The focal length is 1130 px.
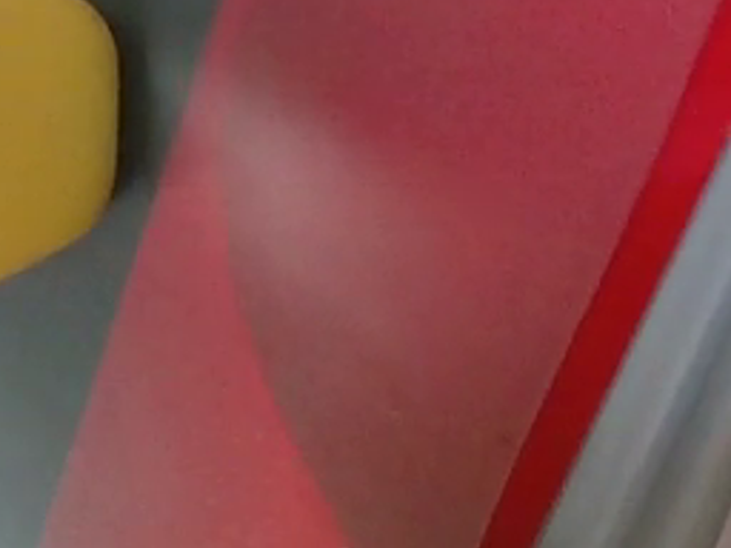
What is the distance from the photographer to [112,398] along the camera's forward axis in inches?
4.09

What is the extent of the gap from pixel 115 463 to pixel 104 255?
1.9 centimetres

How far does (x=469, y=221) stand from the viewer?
88 mm

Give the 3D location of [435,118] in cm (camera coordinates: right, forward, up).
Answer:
(0.6, 8.8, 1.2)

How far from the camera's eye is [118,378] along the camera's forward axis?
0.103 meters

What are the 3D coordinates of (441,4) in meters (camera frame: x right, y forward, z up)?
(0.006, 0.088, 0.021)

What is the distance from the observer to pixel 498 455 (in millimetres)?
89

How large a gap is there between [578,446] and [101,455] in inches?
1.77

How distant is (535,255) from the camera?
0.283ft

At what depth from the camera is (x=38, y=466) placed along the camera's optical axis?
109 millimetres

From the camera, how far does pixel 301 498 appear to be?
0.318ft

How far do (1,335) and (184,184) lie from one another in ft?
0.085

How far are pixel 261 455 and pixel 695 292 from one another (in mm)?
40

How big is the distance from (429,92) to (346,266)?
16mm

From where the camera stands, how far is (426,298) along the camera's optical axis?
9.0 cm

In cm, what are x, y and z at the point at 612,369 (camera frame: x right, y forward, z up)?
(1.9, 8.5, -0.7)

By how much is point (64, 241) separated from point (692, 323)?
1.98 inches

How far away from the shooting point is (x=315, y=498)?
9.6 centimetres
